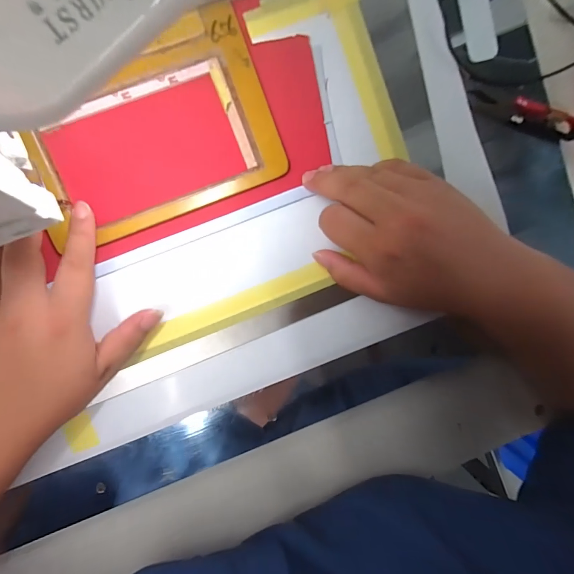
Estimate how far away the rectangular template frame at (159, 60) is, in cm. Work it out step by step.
Edges: (27, 174), (260, 83)
Real span ≈ 19.4 cm
Span in pixels = √((260 − 27)² + (174 − 83)²) = 250 px
Focal length ≈ 320 px
Distance from the camera = focal length × real span / span in pixels = 320 × 19.4 / 250 = 24.8 cm
